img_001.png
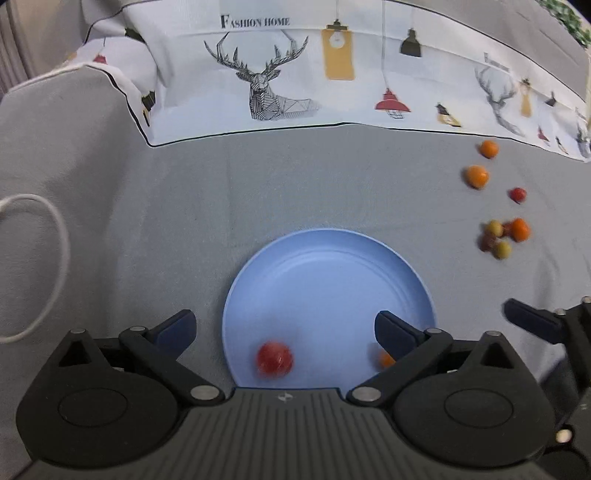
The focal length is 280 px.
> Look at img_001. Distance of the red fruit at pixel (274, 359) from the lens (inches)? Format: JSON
{"value_in": 8.1}
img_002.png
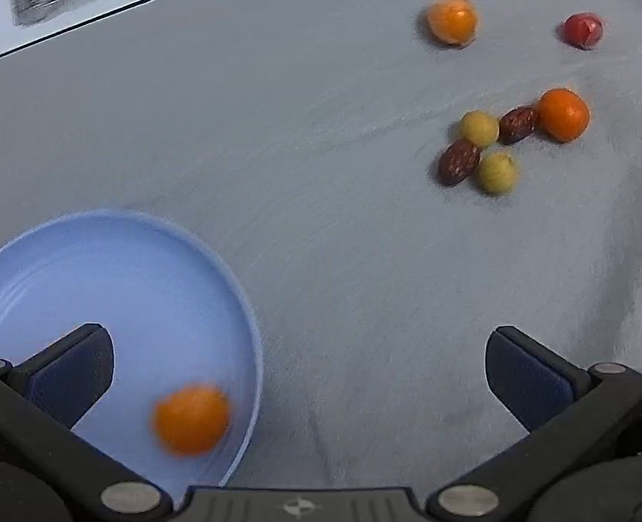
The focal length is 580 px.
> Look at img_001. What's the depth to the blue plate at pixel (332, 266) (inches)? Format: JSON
{"value_in": 10.8}
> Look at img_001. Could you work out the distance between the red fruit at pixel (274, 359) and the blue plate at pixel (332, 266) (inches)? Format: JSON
{"value_in": 4.4}
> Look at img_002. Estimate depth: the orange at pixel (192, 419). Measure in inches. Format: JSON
{"value_in": 10.8}
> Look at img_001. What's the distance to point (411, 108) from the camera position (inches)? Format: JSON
{"value_in": 18.4}
